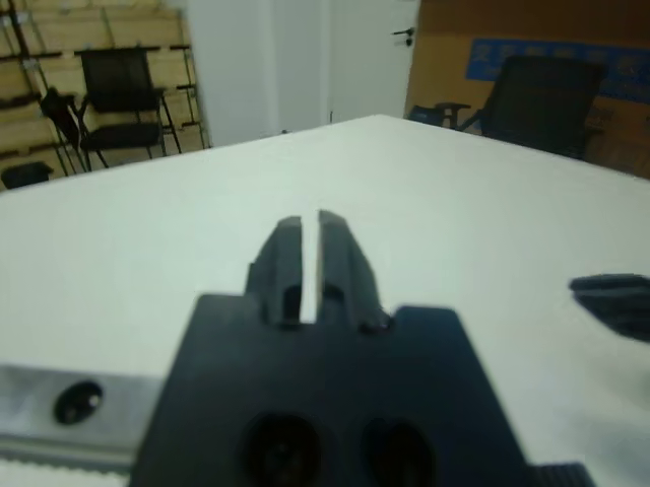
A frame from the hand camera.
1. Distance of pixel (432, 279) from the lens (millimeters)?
308 mm
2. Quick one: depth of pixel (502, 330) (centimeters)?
25.2 cm
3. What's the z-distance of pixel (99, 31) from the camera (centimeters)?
198.6 cm
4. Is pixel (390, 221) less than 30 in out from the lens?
Yes
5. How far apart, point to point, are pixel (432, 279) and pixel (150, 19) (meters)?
2.728 m
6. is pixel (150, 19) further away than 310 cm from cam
No
